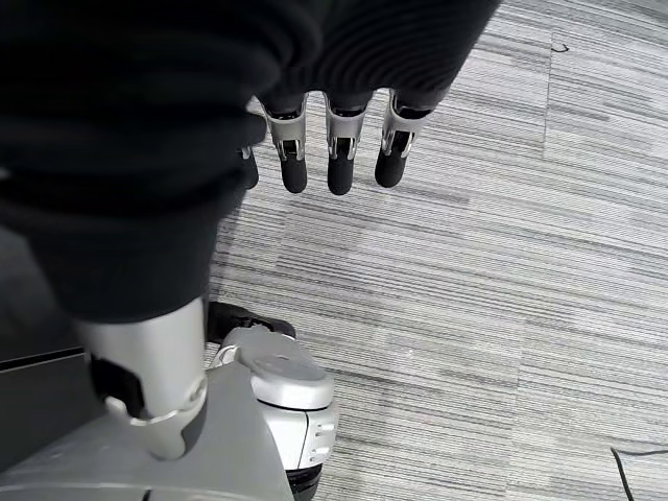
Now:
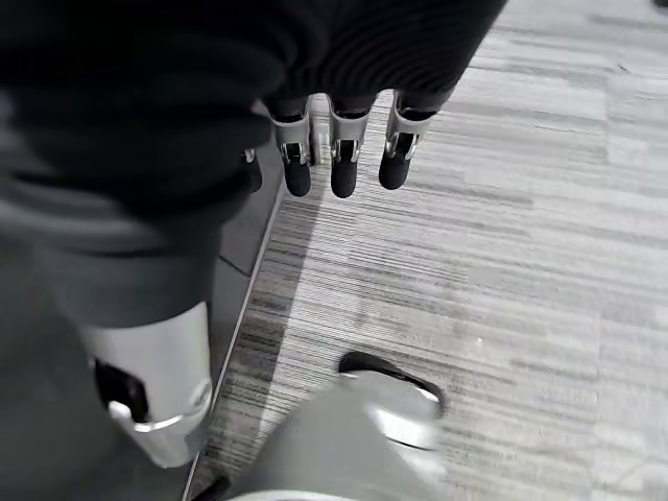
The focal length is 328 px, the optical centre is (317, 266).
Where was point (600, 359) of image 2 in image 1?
[522, 365]
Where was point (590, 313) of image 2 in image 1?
[515, 319]
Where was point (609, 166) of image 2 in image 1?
[543, 161]
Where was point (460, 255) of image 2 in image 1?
[395, 260]
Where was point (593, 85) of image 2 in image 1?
[538, 67]
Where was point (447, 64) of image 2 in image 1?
on the gripper
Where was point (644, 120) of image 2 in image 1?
[584, 111]
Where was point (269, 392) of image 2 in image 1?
hidden
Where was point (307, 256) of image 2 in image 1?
[227, 263]
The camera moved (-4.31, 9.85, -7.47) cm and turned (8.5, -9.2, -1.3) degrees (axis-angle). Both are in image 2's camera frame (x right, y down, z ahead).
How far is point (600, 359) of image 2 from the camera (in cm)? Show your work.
In image 1: (522, 365)
Lens distortion: small
Without the rotation = (522, 365) rotated by (-8.5, 9.2, 1.3) degrees = (618, 445)
Disparity in y = 445 - 359 = 86 px
Pixels from centre = 445 - 266 = 179 px
Depth = (focal length · move down - pixels from centre · move ahead) / disparity = (328 · 9.85 - 179 · (-7.47)) / 86 = (3230.8 - (-1337.13)) / 86 = 4567.93 / 86 = 53.1 cm
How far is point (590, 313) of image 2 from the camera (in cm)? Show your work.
In image 1: (515, 319)
Lens distortion: small
Without the rotation = (515, 319) rotated by (-8.5, 9.2, 1.3) degrees = (604, 387)
Disparity in y = 387 - 313 = 74 px
Pixels from centre = 387 - 266 = 121 px
Depth = (focal length · move down - pixels from centre · move ahead) / disparity = (328 · 9.85 - 121 · (-7.47)) / 74 = (3230.8 - (-903.87)) / 74 = 4134.67 / 74 = 55.9 cm
